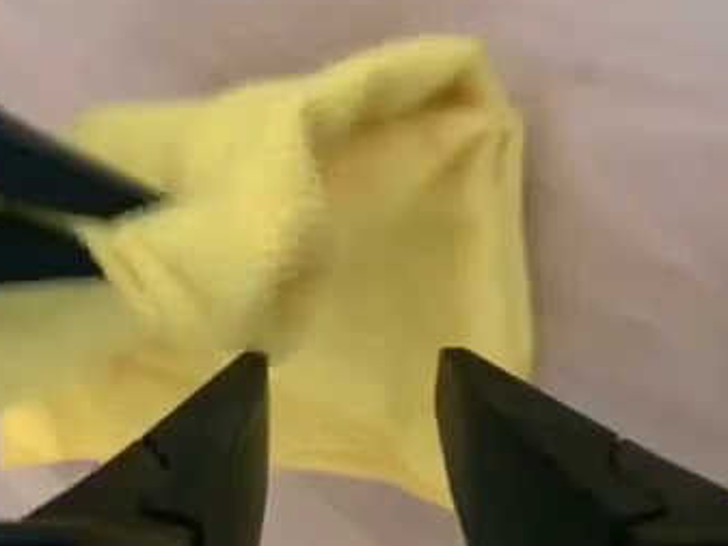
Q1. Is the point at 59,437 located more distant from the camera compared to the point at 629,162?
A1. yes

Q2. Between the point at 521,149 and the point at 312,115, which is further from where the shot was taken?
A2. Probably the point at 521,149.

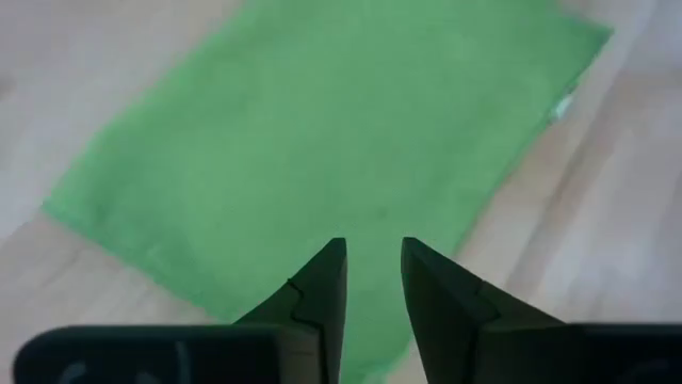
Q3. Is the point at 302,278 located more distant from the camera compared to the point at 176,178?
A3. no

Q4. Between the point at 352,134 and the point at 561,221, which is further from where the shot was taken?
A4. Probably the point at 561,221.

